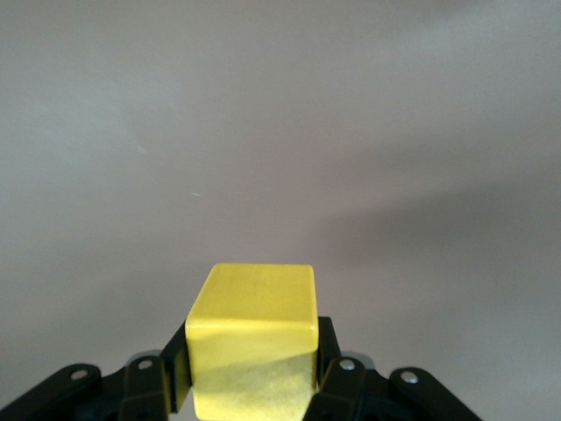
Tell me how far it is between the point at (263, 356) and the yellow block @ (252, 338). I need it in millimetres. 9 mm.
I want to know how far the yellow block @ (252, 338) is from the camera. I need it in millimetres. 128 mm.
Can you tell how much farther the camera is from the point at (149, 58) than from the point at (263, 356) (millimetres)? 184 mm.
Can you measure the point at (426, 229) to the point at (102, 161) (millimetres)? 342 mm.
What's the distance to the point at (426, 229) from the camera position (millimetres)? 363 mm.
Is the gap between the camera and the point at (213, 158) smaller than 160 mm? No.
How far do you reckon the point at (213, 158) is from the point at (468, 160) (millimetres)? 260 mm.
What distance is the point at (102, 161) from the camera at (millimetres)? 336 mm.
